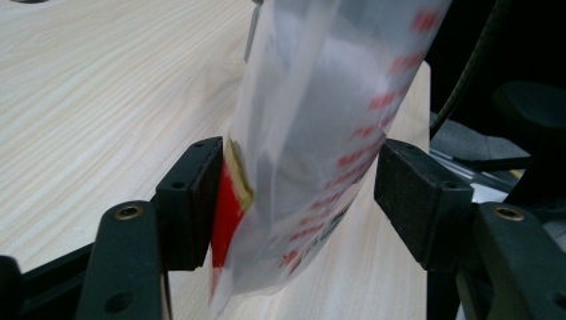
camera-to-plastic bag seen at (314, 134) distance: 0.085 m
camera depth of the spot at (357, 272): 0.215 m
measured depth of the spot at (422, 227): 0.082 m
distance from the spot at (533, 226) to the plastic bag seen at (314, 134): 0.057 m
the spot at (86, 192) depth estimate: 0.209 m
